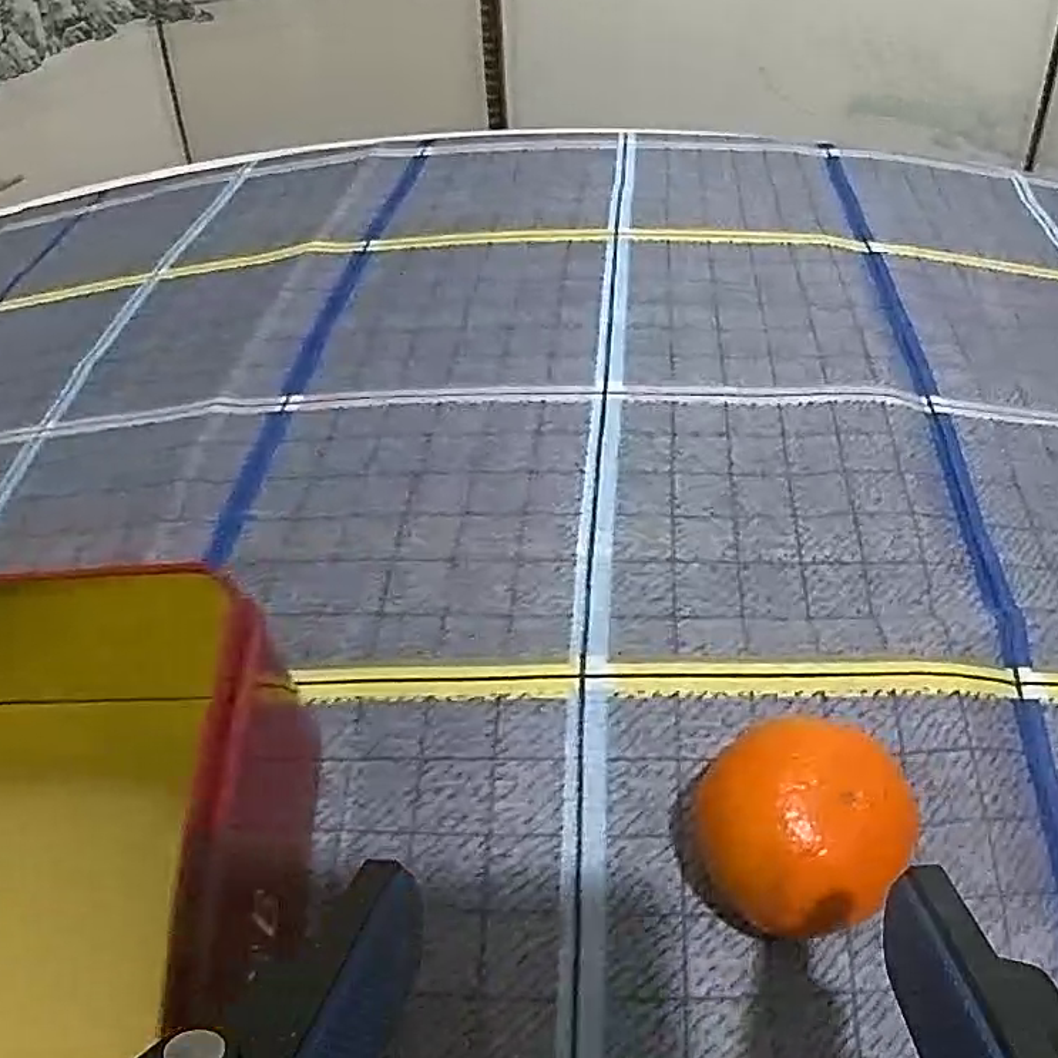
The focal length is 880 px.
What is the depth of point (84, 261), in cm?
34.0
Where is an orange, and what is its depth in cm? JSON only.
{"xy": [806, 823], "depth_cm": 14.4}
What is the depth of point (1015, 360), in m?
0.283
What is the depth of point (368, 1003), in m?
0.091
